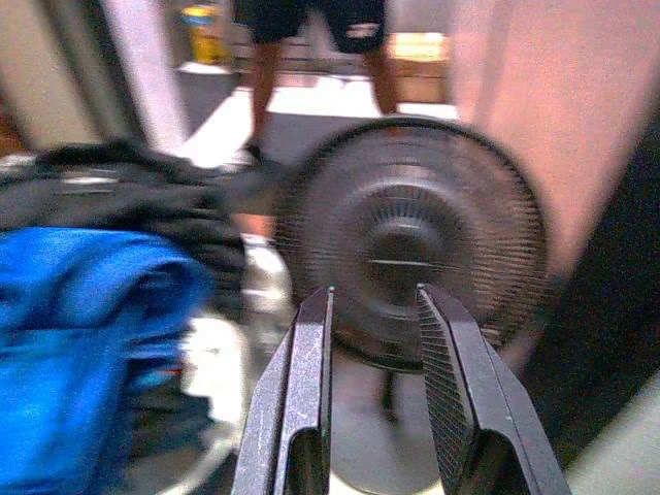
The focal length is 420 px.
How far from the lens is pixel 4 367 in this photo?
0.262m

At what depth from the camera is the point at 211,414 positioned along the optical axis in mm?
312

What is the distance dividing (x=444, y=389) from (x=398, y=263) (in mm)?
425

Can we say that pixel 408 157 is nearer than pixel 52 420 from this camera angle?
No

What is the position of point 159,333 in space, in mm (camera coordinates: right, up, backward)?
(-117, -61, -285)

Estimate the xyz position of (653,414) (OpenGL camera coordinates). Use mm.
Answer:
(267, -138, -341)

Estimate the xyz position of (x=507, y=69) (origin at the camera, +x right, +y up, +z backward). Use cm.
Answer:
(37.3, 36.8, -86.0)

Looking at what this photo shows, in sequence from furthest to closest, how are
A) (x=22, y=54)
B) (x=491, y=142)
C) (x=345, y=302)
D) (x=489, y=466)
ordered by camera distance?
(x=22, y=54), (x=345, y=302), (x=491, y=142), (x=489, y=466)

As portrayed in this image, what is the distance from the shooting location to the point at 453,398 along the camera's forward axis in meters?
0.077

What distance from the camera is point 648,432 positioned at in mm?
355

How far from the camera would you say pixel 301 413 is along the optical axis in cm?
6.9

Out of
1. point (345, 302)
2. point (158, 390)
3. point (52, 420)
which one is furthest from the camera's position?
point (345, 302)

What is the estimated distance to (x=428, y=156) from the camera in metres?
0.452

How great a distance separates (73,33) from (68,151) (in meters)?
0.787

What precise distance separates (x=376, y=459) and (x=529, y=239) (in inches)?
20.67

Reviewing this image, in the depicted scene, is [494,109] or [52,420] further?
[494,109]

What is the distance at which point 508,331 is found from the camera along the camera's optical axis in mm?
505

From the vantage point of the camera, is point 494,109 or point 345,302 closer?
point 345,302

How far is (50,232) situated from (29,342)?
77 millimetres

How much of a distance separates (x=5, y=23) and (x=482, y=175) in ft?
3.489

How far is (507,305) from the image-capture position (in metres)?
0.498

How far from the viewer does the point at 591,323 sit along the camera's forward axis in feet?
1.268
